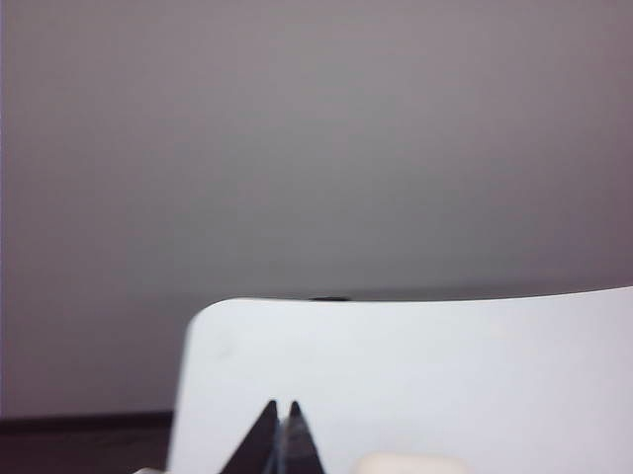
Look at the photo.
Please report how much more distance separates the camera from the surface at (38,433) than from the surface at (609,194). Report lengths in millimetres. Digits only.

220

Which is the closer of the two, the surface at (559,273) or the surface at (269,118)?

surface at (269,118)

Are the camera and the surface at (470,388) separated by more than 560 millimeters? Return a boolean.

False

In this picture, how far from the camera is the surface at (544,43) in millimetres? Digits only.

687

How far does the surface at (404,412) sit from the surface at (609,194) in millimetres? Digits only.

703

Tell me how far into the scene the surface at (404,412) sits, measured from the camera. Report lengths in millimetres. Digits only.

398

how far between the surface at (559,273) and the surface at (470,388)
Report lengths in millimetres. Digits only.

657

For the log: distance between the surface at (544,43) and the surface at (38,433) in millimetres? Digits only.

1338

